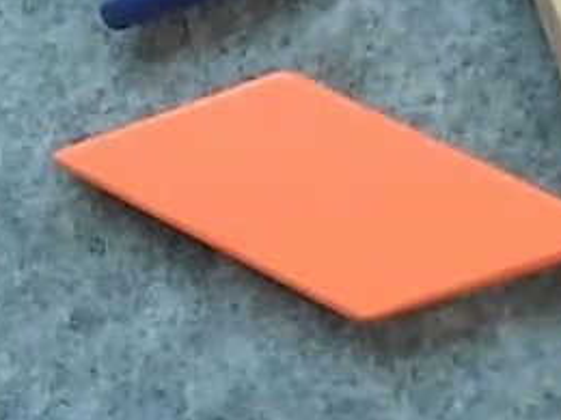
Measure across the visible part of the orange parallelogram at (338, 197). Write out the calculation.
True size: about 2.5 cm
Opposite edges: (295, 289), (379, 114)
Size in the image = sqrt((379 - 295)^2 + (289 - 114)^2) = 194 px
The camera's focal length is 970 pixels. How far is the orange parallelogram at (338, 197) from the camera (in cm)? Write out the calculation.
Distance from the camera = focal length * true size / size in the image = 970 * 2.5 / 194 = 12.5 cm
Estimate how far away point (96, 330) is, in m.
0.138
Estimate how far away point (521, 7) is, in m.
0.130
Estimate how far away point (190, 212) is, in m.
0.127
